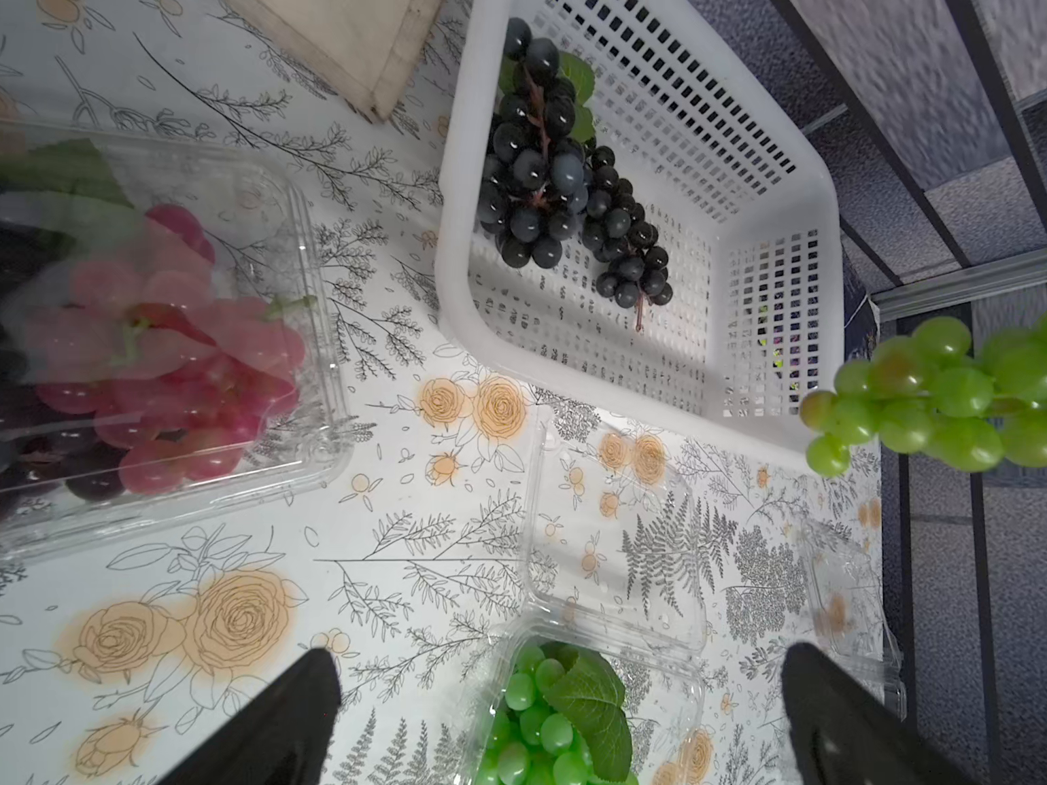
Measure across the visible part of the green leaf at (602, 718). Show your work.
Real span ≈ 6.6 cm
Edges: (569, 670), (631, 760)
Span in the image = √((631 − 569)² + (760 − 670)²) = 109 px
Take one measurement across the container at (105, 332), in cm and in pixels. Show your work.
Real span ≈ 16.5 cm
Edges: (122, 134), (122, 535)
Span in the image = 535 − 134 = 401 px
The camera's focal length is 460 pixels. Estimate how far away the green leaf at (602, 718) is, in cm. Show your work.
Depth = focal length × real span ÷ span in the image = 460 × 6.6 ÷ 109 = 27.9 cm
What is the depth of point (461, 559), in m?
0.282
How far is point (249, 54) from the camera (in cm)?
24.0
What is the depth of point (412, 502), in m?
0.268
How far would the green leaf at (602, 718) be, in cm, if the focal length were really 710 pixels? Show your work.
Depth = focal length × real span ÷ span in the image = 710 × 6.6 ÷ 109 = 43.0 cm
